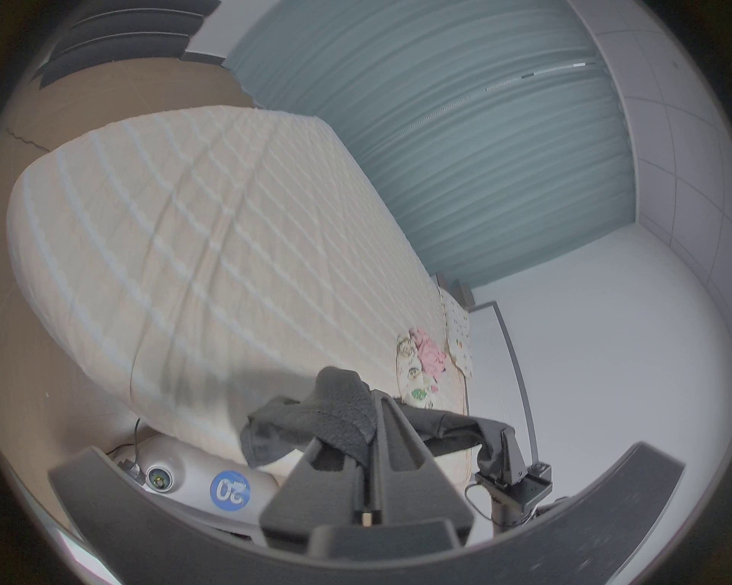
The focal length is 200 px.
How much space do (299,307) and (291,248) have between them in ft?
0.470

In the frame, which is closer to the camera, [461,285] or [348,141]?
[348,141]

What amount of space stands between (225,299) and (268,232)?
185 millimetres

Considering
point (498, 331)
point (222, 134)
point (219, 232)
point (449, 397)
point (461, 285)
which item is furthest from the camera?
point (461, 285)

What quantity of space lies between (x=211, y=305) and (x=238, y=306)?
0.046m

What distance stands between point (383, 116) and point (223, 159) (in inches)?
53.54

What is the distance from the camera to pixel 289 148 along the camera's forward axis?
57.0 centimetres

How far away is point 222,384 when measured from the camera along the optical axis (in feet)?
0.751

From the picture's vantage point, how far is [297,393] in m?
0.324

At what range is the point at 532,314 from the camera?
4.522 feet

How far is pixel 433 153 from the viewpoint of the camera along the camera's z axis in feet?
4.179

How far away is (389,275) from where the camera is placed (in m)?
0.892

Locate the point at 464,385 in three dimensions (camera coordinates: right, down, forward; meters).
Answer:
(0.762, 0.710, 1.327)

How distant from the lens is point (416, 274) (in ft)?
4.297

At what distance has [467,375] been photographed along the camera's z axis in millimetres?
1358

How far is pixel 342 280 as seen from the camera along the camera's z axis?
1.878 feet

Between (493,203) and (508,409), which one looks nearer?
(508,409)

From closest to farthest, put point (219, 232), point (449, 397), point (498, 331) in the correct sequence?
point (219, 232) → point (449, 397) → point (498, 331)

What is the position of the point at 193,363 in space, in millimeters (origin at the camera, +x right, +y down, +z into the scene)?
(-231, 97, 206)

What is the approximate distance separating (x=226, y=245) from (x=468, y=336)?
1789mm

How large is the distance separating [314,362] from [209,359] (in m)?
0.204

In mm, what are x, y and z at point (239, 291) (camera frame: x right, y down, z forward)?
(-214, -2, 306)

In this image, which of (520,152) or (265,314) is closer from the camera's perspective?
(265,314)
